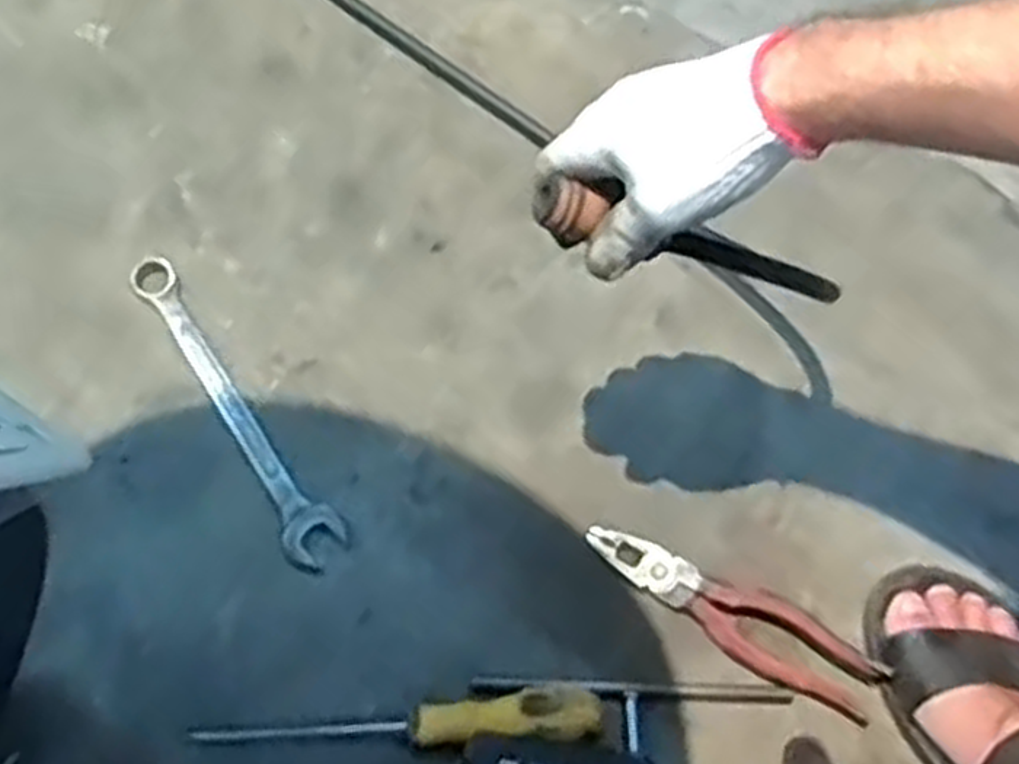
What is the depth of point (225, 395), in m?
0.778
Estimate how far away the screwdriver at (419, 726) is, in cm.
66.8
